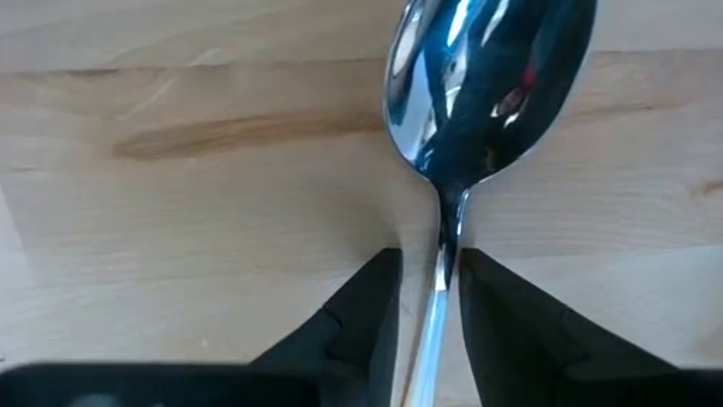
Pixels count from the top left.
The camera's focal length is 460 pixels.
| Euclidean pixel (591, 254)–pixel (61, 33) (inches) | 4.3 |
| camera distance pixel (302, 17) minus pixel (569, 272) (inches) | -0.9 |
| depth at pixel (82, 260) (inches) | 3.7 |
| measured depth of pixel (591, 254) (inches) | 3.9 |
